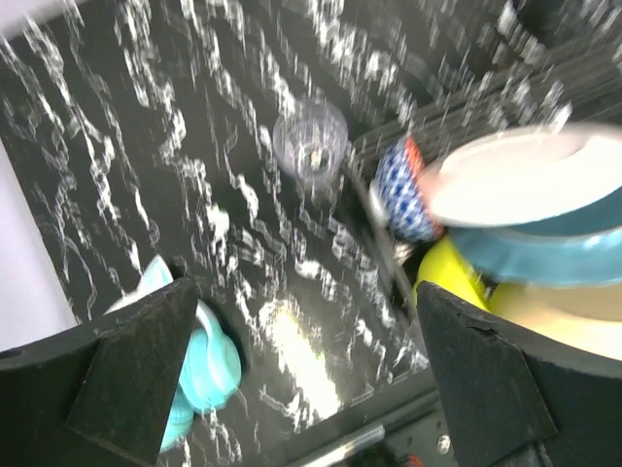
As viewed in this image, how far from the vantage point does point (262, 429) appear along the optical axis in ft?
1.572

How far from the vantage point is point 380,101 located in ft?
1.679

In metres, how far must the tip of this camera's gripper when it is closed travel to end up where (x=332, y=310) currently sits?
0.348

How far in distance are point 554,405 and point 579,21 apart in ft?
2.059

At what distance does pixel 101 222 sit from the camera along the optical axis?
522mm

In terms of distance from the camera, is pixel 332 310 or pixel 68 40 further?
pixel 68 40

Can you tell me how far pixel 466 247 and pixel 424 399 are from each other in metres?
0.215

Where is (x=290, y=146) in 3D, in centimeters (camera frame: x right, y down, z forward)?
(-3.0, -12.2, 51.3)

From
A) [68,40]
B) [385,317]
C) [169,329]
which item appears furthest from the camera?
[68,40]

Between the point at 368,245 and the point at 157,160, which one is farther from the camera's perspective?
the point at 157,160

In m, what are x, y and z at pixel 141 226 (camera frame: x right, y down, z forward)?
(-0.235, -0.015, 0.517)

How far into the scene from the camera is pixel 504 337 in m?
0.088

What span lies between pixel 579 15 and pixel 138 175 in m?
0.638

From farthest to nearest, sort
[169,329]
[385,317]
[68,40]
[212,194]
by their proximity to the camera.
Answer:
[68,40]
[212,194]
[385,317]
[169,329]

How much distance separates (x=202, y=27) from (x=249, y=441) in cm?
57.0

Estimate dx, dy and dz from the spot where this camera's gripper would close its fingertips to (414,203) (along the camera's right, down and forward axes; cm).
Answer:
(10.2, -5.2, 22.2)

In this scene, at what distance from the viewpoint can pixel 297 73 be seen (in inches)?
20.64

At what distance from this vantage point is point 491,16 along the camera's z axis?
0.513 m

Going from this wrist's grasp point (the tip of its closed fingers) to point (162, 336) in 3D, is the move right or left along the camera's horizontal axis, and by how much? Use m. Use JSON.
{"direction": "left", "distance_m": 0.043}

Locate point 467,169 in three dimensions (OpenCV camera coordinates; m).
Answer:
(0.154, -0.067, 0.374)

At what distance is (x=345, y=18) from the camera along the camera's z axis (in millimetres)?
528

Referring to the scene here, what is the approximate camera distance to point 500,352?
0.274 ft

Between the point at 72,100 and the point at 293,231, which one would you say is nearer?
the point at 293,231

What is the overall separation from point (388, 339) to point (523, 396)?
42.1 centimetres

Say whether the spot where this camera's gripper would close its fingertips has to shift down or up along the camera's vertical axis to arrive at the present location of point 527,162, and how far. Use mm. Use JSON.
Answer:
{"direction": "up", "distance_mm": 86}

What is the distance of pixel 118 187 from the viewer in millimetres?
526

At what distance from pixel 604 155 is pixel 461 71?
256 millimetres
